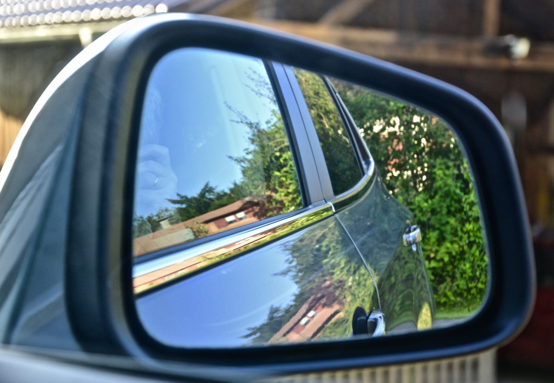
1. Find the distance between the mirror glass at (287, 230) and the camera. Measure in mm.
I'd say 437 millimeters.
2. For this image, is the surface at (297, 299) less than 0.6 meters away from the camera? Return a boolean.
True
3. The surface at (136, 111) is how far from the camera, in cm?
It's about 34.8 centimeters away.
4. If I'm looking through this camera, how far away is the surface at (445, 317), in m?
Looks like 0.447 meters.
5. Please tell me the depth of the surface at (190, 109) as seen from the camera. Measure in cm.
That's 39.7 centimeters.
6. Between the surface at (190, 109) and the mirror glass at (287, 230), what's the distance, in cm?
roughly 8.0 centimeters
